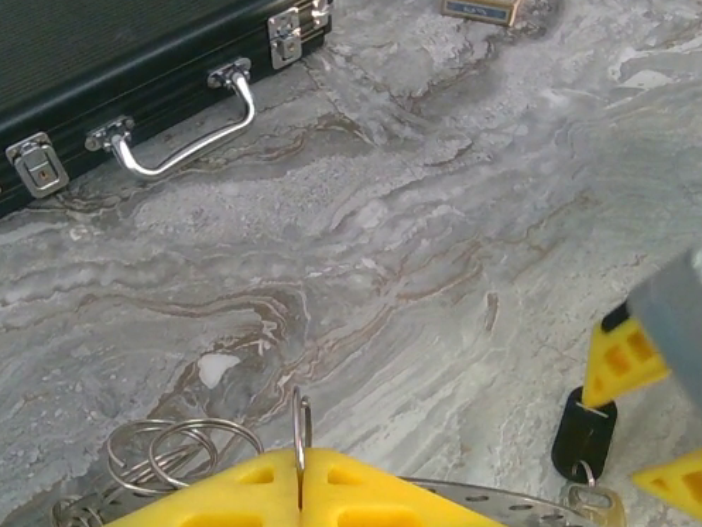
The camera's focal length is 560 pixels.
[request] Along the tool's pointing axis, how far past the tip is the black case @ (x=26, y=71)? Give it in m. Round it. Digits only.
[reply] 0.30
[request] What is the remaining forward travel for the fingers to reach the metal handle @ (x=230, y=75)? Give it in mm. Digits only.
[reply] 338
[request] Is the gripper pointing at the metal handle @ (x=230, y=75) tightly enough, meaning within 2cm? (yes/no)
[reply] No
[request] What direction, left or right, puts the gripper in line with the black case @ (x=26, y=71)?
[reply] left
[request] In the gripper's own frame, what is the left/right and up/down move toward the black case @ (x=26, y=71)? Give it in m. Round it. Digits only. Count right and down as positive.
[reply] (-0.17, -0.04)
